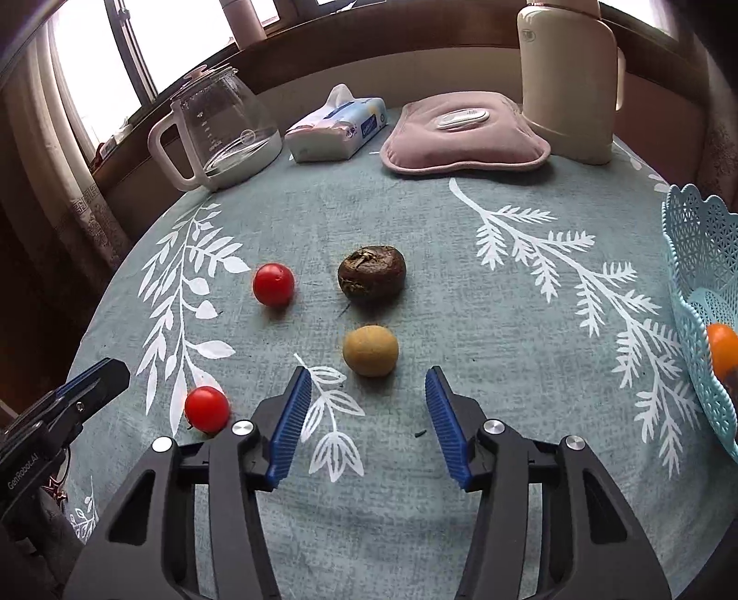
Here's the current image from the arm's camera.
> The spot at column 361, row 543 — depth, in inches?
3.6 inches
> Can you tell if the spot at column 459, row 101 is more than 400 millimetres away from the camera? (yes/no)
no
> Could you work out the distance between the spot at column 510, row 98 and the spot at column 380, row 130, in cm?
29.0 centimetres
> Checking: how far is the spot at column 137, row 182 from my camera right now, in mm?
606 millimetres
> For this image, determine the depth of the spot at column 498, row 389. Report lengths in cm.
11.9 centimetres
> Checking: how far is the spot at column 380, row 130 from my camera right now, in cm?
35.2 centimetres
